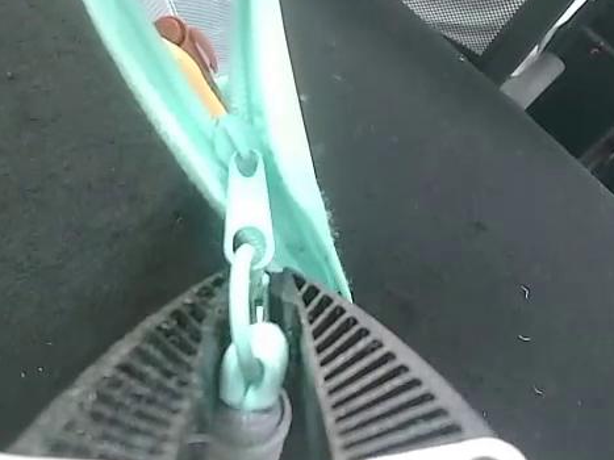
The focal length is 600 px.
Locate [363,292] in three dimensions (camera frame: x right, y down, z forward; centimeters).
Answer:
(3.0, 3.3, 31.7)

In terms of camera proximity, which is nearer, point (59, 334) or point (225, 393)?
point (225, 393)

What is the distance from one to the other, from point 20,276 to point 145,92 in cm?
16.0

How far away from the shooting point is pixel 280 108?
0.131m

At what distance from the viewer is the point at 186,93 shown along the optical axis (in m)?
0.128

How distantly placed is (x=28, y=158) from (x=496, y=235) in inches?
10.91

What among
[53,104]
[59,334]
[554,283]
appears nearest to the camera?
[59,334]

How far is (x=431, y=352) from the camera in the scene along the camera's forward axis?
312 mm

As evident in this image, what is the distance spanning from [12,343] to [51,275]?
0.108 ft

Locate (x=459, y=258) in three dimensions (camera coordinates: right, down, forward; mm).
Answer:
(92, 17, 360)

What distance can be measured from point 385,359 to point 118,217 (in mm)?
211

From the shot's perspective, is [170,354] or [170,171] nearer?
[170,354]

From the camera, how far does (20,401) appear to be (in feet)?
0.738

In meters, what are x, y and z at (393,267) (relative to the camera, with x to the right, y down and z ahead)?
(0.049, 0.021, 0.336)

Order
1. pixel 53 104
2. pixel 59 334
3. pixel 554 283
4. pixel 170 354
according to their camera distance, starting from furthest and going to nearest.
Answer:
pixel 554 283
pixel 53 104
pixel 59 334
pixel 170 354

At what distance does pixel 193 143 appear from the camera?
0.127 metres

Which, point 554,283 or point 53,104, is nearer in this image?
point 53,104

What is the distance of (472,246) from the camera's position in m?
0.371

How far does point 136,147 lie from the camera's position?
0.310 metres

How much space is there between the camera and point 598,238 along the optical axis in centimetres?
42.7

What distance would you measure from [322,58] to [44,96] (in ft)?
0.643

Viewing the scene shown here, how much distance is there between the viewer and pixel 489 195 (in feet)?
1.337
